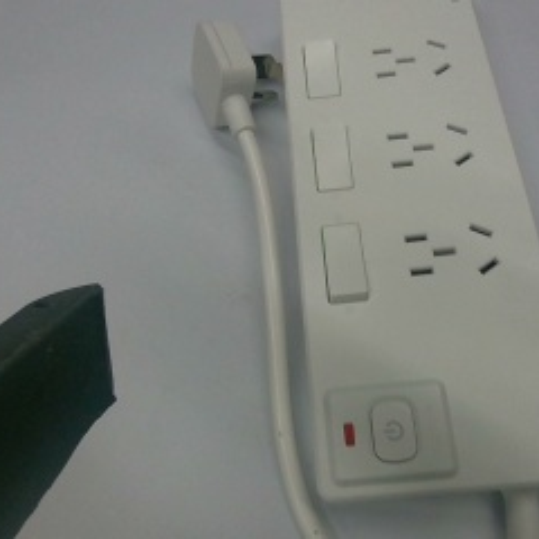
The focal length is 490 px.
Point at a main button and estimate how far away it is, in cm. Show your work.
Pixel: (391, 432)
Opposite edges: (394, 400), (394, 461)
Size in pixels = 461 - 400 = 61 px
Physical size ≈ 1.8 cm
Distance from the camera = focal length × physical size / size in pixels = 490 × 1.8 / 61 = 14.5 cm
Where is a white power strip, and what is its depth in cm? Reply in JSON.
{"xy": [439, 270], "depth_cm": 16.9}
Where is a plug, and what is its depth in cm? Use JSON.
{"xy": [223, 72], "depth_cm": 19.8}
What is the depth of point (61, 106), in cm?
24.3
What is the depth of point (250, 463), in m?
0.174
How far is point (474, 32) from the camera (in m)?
0.206
